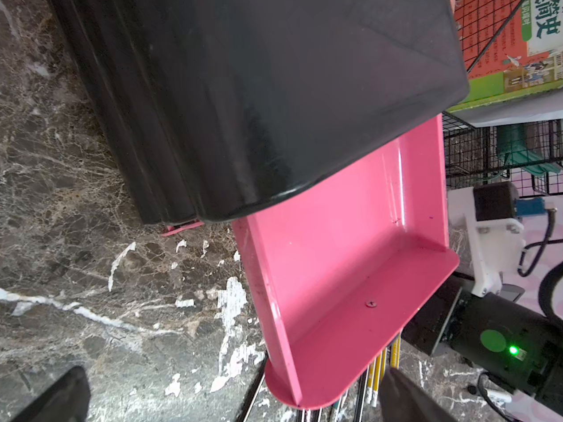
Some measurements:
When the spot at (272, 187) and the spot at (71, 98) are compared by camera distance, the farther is the spot at (71, 98).
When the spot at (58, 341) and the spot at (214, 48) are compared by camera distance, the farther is the spot at (58, 341).
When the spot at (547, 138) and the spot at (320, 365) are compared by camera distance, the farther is the spot at (547, 138).
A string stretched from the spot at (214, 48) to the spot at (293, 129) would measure 0.038 metres.
